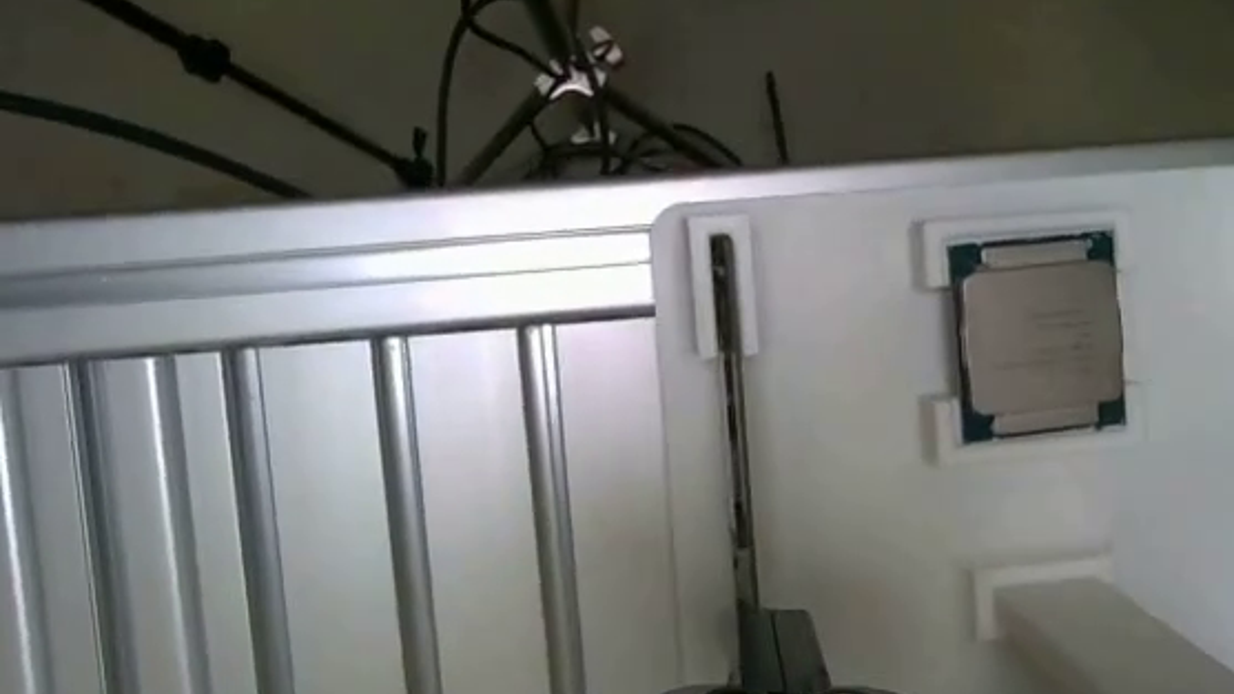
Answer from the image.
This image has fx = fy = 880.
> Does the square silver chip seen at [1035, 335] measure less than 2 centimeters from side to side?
nope
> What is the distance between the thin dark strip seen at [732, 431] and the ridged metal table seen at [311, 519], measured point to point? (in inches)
4.6 inches
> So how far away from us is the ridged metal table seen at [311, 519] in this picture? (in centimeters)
23.4 centimeters
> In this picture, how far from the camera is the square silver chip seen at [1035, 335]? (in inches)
8.9 inches
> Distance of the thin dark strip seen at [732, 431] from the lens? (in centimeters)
22.2 centimeters
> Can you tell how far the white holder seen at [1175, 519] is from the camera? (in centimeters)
24.5 centimeters
